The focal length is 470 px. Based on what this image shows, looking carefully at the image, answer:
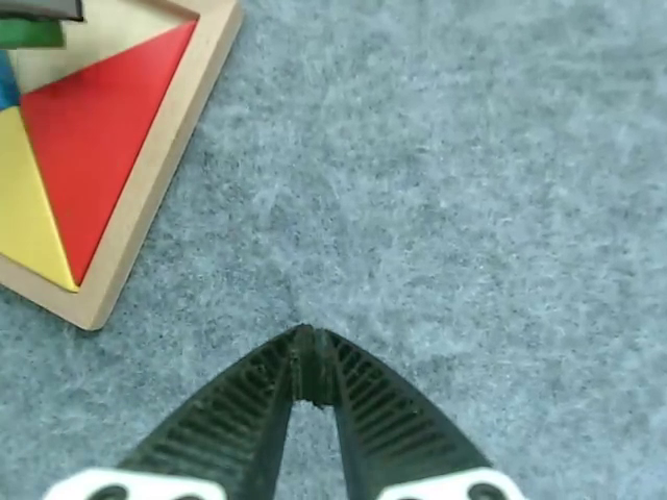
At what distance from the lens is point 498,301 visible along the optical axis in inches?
5.75

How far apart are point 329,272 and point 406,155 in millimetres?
45

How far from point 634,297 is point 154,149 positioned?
157mm

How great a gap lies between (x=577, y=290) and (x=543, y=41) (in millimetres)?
77

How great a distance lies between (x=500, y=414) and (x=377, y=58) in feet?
0.391

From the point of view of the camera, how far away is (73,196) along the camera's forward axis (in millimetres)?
158

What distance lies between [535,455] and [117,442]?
0.455ft

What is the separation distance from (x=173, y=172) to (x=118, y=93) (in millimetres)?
31

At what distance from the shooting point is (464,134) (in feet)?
0.488

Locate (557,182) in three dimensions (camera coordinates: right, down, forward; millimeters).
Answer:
(65, -21, 145)

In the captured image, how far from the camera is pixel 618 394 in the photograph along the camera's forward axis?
14.1cm

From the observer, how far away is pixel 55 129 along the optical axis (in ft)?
0.521

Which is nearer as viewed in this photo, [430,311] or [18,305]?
[430,311]

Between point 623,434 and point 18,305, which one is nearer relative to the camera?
point 623,434

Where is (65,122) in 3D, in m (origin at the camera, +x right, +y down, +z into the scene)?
(-0.094, -0.043, 0.158)

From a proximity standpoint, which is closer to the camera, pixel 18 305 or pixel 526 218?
pixel 526 218

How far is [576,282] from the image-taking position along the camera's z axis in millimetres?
143

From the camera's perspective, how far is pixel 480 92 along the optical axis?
0.148m

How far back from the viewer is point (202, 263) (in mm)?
161

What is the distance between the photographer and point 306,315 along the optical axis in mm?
155

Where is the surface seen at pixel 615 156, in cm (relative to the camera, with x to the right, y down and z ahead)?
(8.1, -2.8, 14.3)
